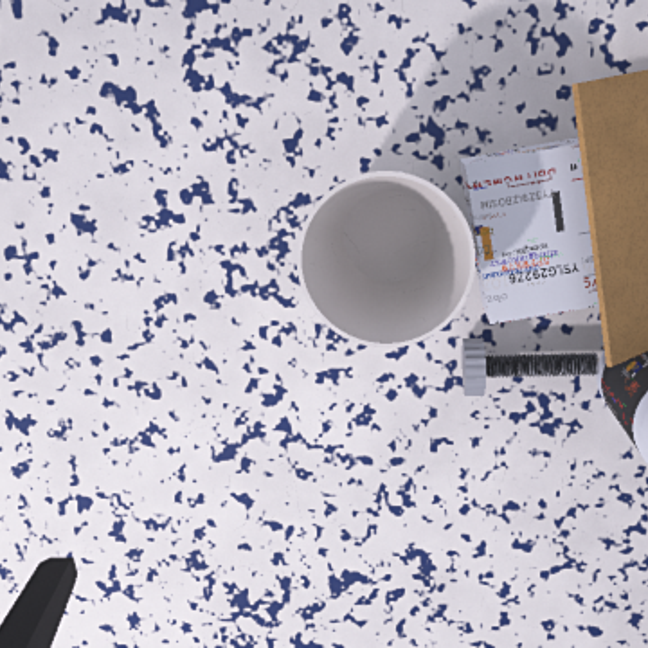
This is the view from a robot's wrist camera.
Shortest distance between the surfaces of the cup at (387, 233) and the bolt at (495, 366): 4.3 centimetres
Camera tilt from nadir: 16°
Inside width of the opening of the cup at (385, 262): 9.3 centimetres
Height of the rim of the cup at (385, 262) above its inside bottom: 9.3 centimetres
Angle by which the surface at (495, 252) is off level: 0°
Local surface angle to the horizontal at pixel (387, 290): 75°
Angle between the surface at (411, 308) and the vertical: 11°
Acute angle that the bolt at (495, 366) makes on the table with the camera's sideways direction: 3°
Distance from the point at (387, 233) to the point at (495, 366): 11.3 centimetres
